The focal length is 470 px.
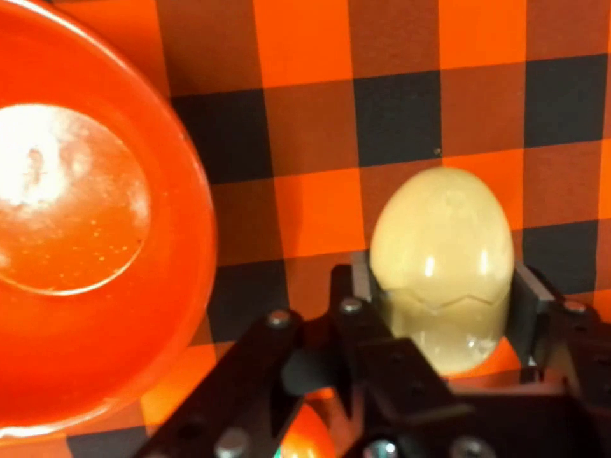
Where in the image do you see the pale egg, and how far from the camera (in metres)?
[443, 235], 0.141 metres

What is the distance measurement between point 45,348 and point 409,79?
0.203m

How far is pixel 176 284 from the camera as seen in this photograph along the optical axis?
0.651 ft

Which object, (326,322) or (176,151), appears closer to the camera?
(326,322)

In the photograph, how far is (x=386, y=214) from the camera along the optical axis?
6.17 inches

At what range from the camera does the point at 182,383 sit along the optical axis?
247mm

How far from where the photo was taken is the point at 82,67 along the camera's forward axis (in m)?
0.177

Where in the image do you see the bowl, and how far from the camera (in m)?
[191,210], 0.175 m

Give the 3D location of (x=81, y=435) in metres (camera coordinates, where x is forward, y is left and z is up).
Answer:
(0.253, 0.116, -0.107)

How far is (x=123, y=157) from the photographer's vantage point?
0.714ft

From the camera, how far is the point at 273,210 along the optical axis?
22.5 cm

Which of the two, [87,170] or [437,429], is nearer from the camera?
[437,429]

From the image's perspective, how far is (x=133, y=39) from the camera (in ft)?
0.682

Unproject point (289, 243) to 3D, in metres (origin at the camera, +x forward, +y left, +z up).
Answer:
(0.229, 0.007, -0.007)

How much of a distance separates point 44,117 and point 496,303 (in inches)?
7.89

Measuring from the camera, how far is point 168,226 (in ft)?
0.708

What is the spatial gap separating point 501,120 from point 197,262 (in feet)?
0.498

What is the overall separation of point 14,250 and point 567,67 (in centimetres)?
27.0

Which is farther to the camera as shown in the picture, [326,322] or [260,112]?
[260,112]
